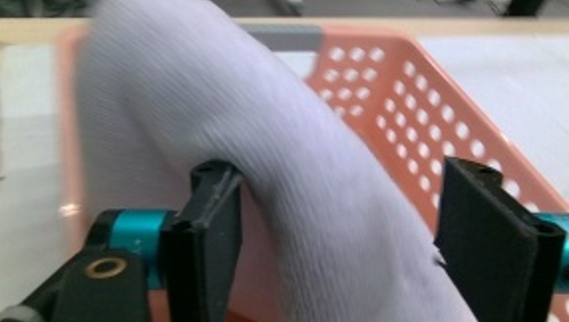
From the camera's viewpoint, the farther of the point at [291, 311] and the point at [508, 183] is the point at [508, 183].
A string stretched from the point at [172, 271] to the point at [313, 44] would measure 8.8 in.
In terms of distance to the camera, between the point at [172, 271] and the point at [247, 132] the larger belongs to the point at [247, 132].
